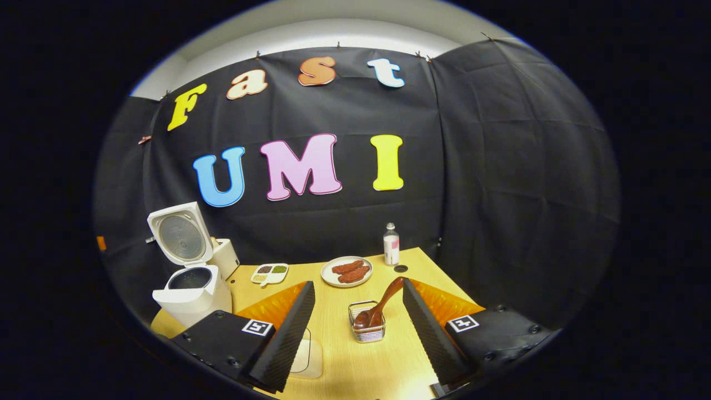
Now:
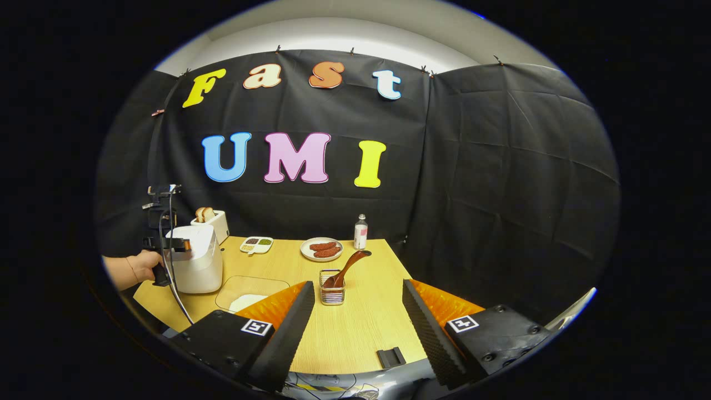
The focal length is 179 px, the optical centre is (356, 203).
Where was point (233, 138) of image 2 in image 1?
[225, 155]
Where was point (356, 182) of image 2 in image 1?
[376, 185]
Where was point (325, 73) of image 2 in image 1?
[315, 69]
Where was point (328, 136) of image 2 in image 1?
[332, 137]
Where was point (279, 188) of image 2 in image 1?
[286, 205]
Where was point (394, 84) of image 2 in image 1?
[394, 72]
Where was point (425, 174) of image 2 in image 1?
[451, 166]
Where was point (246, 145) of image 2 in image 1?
[241, 161]
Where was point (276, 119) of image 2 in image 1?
[270, 126]
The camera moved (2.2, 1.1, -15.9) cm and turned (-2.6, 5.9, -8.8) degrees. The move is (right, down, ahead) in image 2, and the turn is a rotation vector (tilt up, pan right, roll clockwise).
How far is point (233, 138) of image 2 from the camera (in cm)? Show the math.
In image 1: (225, 155)
Lens distortion: too large to triangulate
Estimated depth ≈ 75.4 cm
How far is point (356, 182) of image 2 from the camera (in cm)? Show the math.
In image 1: (376, 185)
Lens distortion: small
Corrected for the turn = (376, 185) rotated by (2.6, -5.9, 8.8) degrees = (361, 179)
Shift in x = 361 − 356 = 5 px, too small to triangulate
Estimated depth ≈ 100.8 cm
